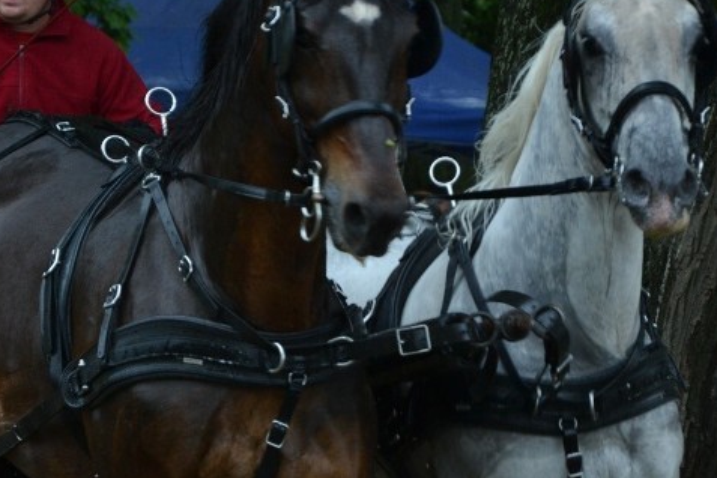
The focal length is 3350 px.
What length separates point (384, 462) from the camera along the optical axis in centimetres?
920

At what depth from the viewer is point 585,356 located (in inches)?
340

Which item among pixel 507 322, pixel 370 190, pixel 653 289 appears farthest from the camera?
pixel 653 289

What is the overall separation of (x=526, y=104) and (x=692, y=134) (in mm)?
1326

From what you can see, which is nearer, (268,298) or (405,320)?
(268,298)

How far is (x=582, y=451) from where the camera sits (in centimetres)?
846

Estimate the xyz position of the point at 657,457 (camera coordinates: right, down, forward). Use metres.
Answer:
(0.76, 0.55, 8.48)

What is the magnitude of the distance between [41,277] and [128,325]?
0.90 metres

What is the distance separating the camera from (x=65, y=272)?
831 cm

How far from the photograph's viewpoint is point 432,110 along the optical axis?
86.7 feet

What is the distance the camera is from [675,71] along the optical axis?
8057 millimetres

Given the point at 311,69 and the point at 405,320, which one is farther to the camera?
the point at 405,320

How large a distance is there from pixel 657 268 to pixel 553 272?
3.97 m

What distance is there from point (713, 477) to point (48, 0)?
457 centimetres

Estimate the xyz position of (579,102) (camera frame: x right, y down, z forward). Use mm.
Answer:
(555, -342, 8428)

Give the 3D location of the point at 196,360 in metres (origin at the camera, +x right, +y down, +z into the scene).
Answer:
(-0.37, 0.27, 7.54)

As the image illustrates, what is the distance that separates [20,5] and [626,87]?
8.71ft

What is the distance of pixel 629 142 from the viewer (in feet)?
25.9

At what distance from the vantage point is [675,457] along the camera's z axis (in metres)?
8.55

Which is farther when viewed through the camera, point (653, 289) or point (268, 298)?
point (653, 289)

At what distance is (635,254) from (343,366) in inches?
47.5

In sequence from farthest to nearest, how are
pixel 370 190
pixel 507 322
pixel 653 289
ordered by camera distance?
pixel 653 289, pixel 507 322, pixel 370 190

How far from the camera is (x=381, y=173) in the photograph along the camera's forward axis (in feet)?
22.3
